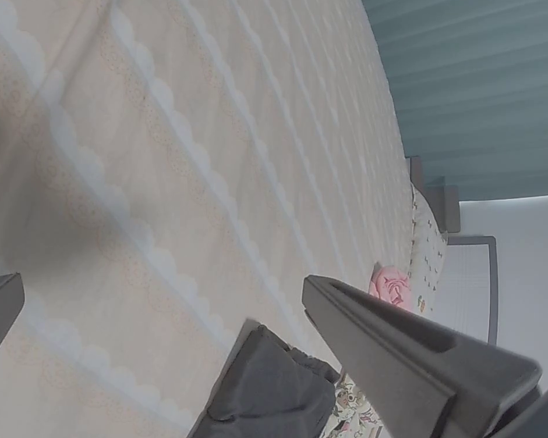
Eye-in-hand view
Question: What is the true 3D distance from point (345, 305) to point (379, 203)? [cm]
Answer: Close to 77.8 cm.

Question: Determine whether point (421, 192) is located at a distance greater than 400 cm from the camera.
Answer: no

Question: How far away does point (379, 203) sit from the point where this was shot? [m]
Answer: The camera is 0.823 m from point (379, 203).

